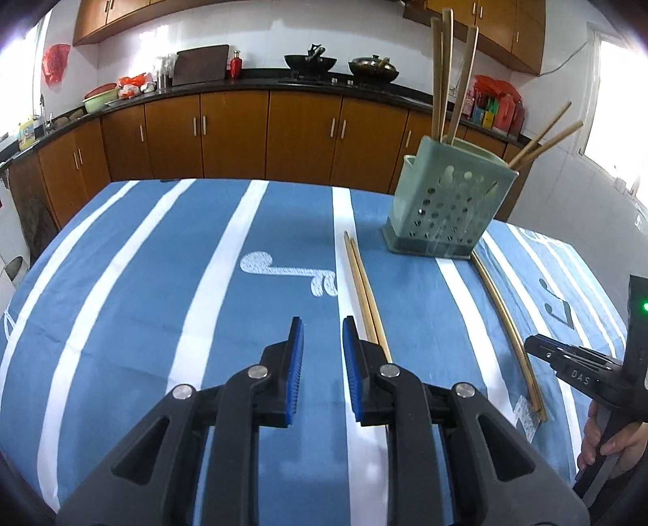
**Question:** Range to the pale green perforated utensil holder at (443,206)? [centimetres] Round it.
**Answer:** The camera is 25 centimetres from the pale green perforated utensil holder at (443,206).

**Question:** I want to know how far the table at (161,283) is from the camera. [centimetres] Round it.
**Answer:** Estimated at 21 centimetres.

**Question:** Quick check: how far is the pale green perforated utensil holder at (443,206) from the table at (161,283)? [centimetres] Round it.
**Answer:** Around 31 centimetres, point to point.

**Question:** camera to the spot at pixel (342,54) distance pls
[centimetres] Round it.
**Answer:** 128 centimetres, roughly.

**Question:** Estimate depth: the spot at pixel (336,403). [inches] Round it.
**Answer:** Depth: 6 inches.

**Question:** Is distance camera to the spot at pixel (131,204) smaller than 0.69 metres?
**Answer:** yes

